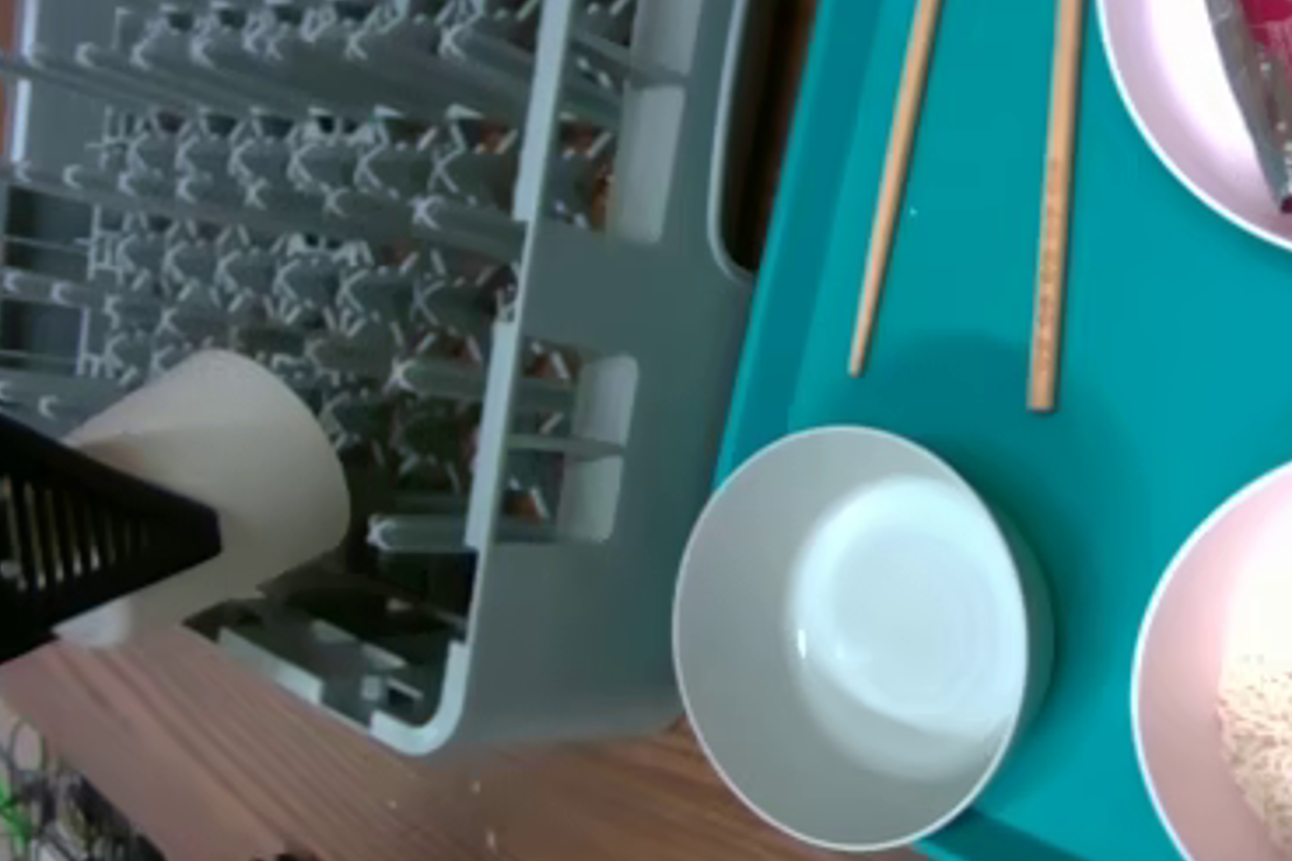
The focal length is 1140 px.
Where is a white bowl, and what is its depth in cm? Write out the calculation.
Location: (859, 582)
Opposite edges: (721, 767), (984, 505)
Size in the image = √((984 − 721)² + (767 − 505)²) = 371 px
Physical size ≈ 11.1 cm
Depth = focal length × physical size / size in the image = 1140 × 11.1 / 371 = 34.1 cm
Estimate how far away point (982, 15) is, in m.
0.346
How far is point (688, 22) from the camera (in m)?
0.347
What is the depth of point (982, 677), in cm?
34.0
